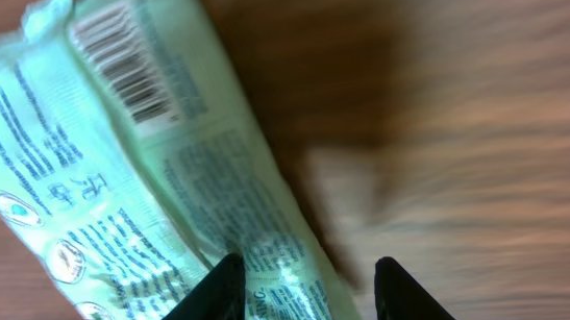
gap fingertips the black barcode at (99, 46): 7.8 cm
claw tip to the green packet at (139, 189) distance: 5.2 cm
